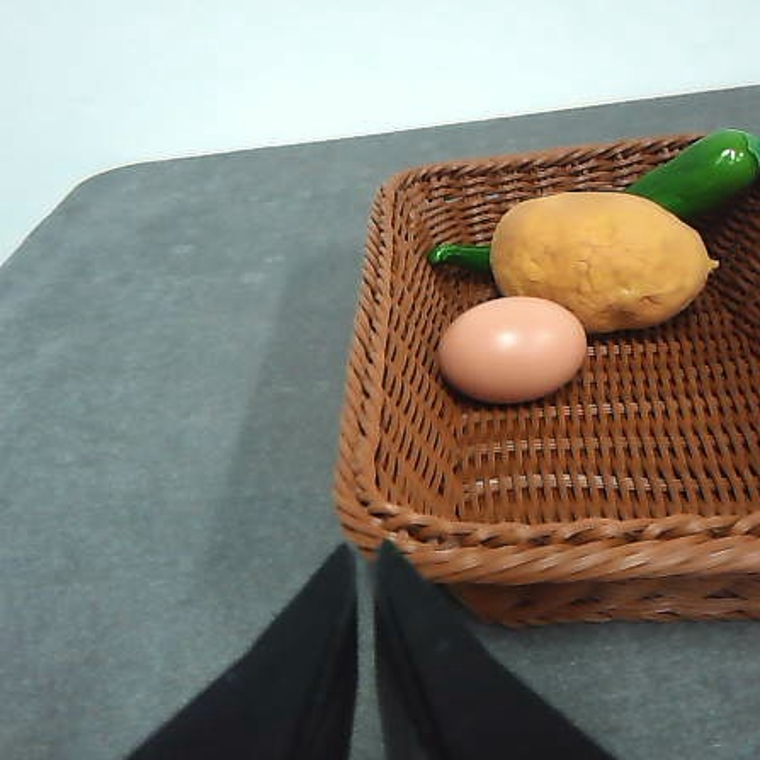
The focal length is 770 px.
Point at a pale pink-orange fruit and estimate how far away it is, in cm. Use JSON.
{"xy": [514, 347], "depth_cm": 30.1}
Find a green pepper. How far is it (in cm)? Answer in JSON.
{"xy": [703, 172], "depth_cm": 36.2}
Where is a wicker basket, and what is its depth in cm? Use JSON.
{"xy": [624, 543], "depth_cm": 19.2}
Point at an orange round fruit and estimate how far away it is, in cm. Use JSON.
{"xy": [599, 257], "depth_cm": 32.1}
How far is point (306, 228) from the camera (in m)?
0.54
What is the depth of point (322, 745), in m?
0.09
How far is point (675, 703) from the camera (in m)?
0.22
